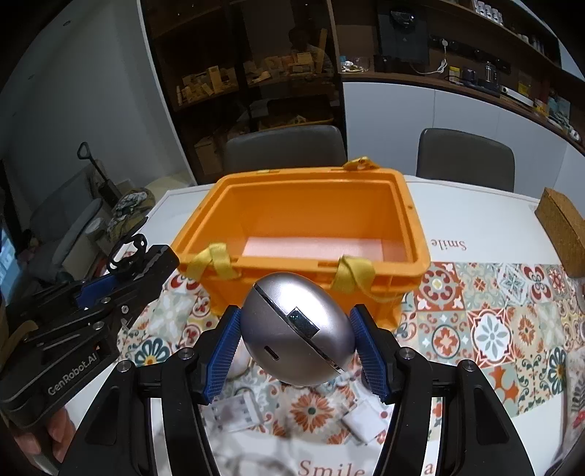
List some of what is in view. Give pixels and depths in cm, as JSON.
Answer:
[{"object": "orange crate", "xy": [304, 209], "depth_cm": 36.6}, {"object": "silver egg-shaped gadget", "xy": [296, 333], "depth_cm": 9.3}, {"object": "white plug", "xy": [366, 421], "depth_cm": 19.2}, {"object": "white battery case", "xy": [234, 412], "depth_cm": 23.0}]

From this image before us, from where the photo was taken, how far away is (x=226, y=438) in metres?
0.21

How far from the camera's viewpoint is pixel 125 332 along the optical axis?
1.099ft

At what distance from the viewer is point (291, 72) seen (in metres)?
0.80

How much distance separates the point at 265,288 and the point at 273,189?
271 millimetres

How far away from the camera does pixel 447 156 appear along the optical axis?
483mm

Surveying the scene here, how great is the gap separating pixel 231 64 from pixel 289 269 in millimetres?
1139

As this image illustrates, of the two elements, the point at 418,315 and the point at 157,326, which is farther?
the point at 157,326

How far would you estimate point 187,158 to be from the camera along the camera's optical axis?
105.8 centimetres

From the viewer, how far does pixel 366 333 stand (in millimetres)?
88

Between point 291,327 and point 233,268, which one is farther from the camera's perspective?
point 233,268

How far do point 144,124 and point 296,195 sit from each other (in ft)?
5.34

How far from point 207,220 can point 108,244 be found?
5.601ft

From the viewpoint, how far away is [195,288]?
390 millimetres

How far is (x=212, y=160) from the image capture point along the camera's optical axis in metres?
1.15

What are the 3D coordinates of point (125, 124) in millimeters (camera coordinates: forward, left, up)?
(1151, 1304, 982)

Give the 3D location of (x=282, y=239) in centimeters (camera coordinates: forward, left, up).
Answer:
(42.3, 2.6, 2.4)

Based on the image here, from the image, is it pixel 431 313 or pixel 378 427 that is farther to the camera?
pixel 431 313
